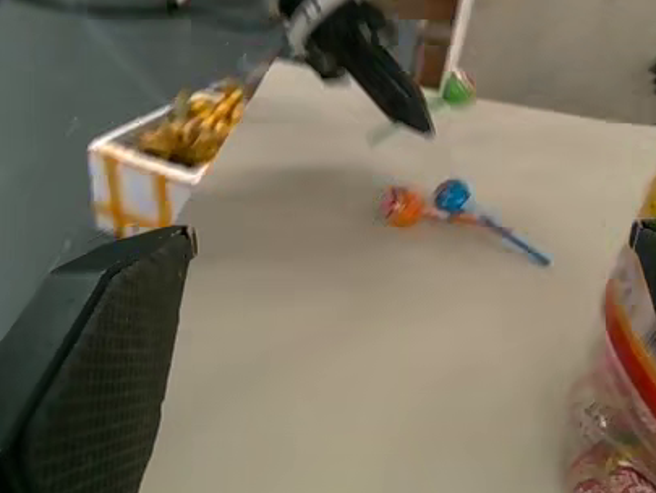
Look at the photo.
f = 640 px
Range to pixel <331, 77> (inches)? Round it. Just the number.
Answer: 17
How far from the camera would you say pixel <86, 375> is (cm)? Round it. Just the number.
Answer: 7
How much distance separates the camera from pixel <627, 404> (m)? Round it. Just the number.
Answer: 0.23
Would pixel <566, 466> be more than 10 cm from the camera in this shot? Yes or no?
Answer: yes
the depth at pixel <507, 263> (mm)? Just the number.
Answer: 393
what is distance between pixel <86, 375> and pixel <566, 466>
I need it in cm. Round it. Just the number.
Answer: 26
